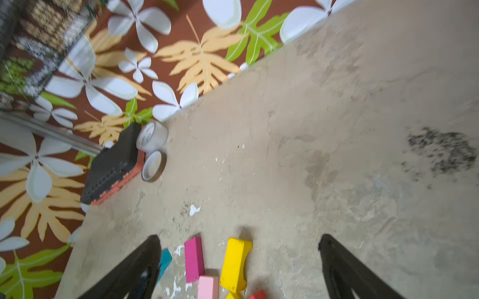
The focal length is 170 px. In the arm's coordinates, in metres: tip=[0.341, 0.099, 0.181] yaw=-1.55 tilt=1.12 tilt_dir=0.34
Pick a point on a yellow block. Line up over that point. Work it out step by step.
Yellow block: pixel (232, 281)
Spot straight below the gripper: (308, 253)
Gap right in the image: about -0.100 m
Gap up in the image: about -0.030 m
Image right, in the arm's axes = (cos(yaw), sin(yaw)) = (cos(-1.55), sin(-1.55)) = (0.021, -1.000)
Image up, in the arm's axes = (-sin(yaw), cos(yaw)) = (1.000, 0.021)
Move = gap right * image right + gap up * image up = -0.100 * (0.021, -1.000) + (-0.030) * (1.000, 0.021) = (-0.032, 0.099) m
Target = tip + move = (0.341, 0.099) + (-0.032, 0.099) = (0.309, 0.198) m
Distance to move = sqrt((-0.032)^2 + 0.099^2) = 0.104 m
Lined up before moving (within 0.02 m)? 0.104 >= 0.02, so no
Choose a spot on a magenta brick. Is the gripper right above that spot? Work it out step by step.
Magenta brick: pixel (193, 250)
Spot straight below the gripper: (308, 253)
Gap right in the image: about -0.190 m
Gap up in the image: about 0.007 m
Image right, in the arm's axes = (cos(yaw), sin(yaw)) = (cos(-1.55), sin(-1.55)) = (0.021, -1.000)
Image up, in the arm's axes = (-sin(yaw), cos(yaw)) = (1.000, 0.021)
Move = gap right * image right + gap up * image up = -0.190 * (0.021, -1.000) + 0.007 * (1.000, 0.021) = (0.003, 0.190) m
Target = tip + move = (0.341, 0.099) + (0.003, 0.190) = (0.344, 0.289) m
Distance to move = sqrt(0.003^2 + 0.190^2) = 0.190 m
Lined up (within 0.02 m)? 0.190 >= 0.02, so no
